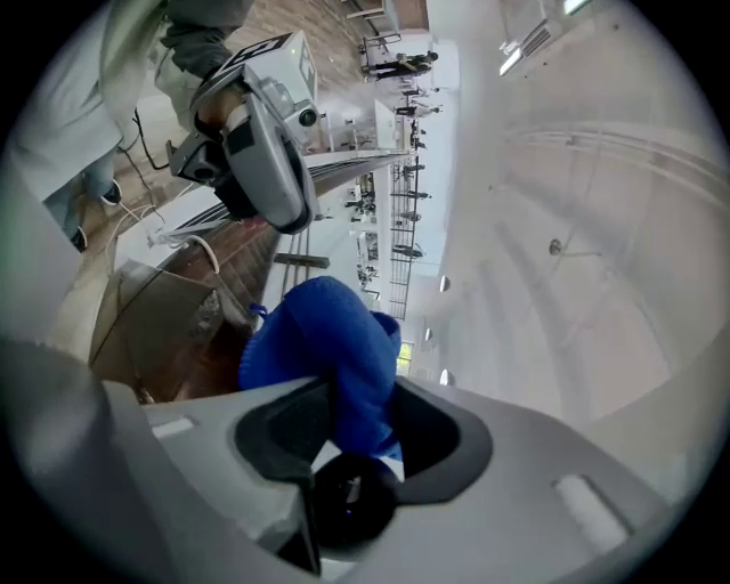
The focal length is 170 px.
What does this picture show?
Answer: It shows a sideways fisheye view of a gripper holding a blue cloth in a large bright indoor space, with a person holding a similar-looking device nearby.
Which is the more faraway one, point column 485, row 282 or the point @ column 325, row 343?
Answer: point column 485, row 282
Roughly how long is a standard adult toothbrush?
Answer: A standard adult toothbrush is roughly 19 centimetres long.
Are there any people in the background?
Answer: Yes, several people can be seen in the distance.
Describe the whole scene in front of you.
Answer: A gripper holds a bunched blue cloth near a brown surface, and another grey and white gripper-like device is held by a person at the upper left. Behind them is a large bright room with a wooden floor, railings and several people in the distance. The view is turned sideways, so the pale ceiling and its lights fill the right side.
